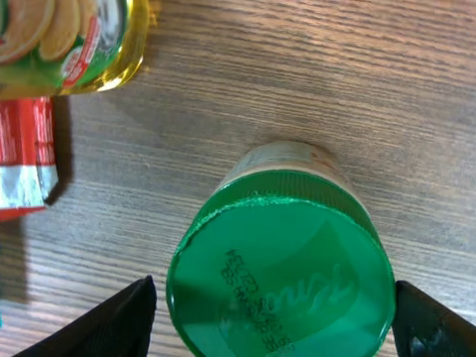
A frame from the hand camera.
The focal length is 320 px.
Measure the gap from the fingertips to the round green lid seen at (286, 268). The gap is 0.7 in.
